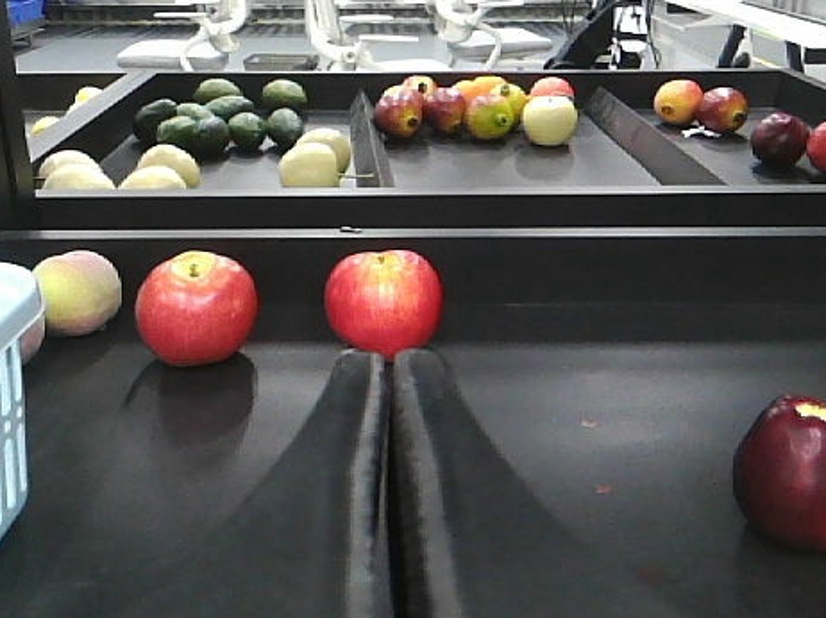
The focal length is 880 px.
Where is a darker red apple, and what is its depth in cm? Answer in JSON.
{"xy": [805, 465], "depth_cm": 49.6}
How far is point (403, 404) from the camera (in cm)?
9.9
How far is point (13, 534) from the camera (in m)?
0.544
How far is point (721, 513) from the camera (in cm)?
55.5
